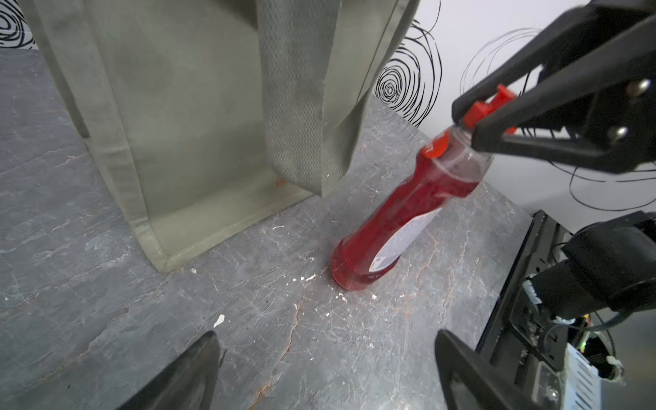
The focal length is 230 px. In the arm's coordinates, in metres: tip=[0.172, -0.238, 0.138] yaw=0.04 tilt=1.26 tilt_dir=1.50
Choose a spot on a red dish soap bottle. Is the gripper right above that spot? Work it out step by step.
Red dish soap bottle: pixel (397, 219)
Going straight down, the gripper lands at: (270, 389)
Gap right in the image ≈ 0.067 m
Gap up in the image ≈ 0.091 m
Image right, in the arm's axes = (cos(yaw), sin(yaw)) = (cos(0.04), sin(0.04)) = (0.999, 0.040)
Image up, in the arm's axes = (-sin(yaw), cos(yaw)) = (-0.040, 0.999)
Move = gap right · image right + gap up · image up = 0.067 · (0.999, 0.040) + 0.091 · (-0.040, 0.999) = (0.063, 0.094) m
Target = tip + move = (0.172, -0.238) + (0.063, 0.094) = (0.235, -0.144) m
Length of the move = √(0.063² + 0.094²) = 0.113 m
Lined up (within 0.02 m)? 0.113 ≥ 0.02, so no
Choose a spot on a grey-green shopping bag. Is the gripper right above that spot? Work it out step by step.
Grey-green shopping bag: pixel (195, 106)
Going straight down, the gripper lands at: (270, 389)
Gap right in the image ≈ -0.092 m
Gap up in the image ≈ 0.112 m
Image right, in the arm's axes = (cos(yaw), sin(yaw)) = (cos(0.04), sin(0.04)) = (0.999, 0.040)
Image up, in the arm's axes = (-sin(yaw), cos(yaw)) = (-0.040, 0.999)
Move = gap right · image right + gap up · image up = -0.092 · (0.999, 0.040) + 0.112 · (-0.040, 0.999) = (-0.096, 0.108) m
Target = tip + move = (0.172, -0.238) + (-0.096, 0.108) = (0.076, -0.130) m
Length of the move = √((-0.096)² + 0.108²) = 0.144 m
Lined up (within 0.02 m)? 0.144 ≥ 0.02, so no
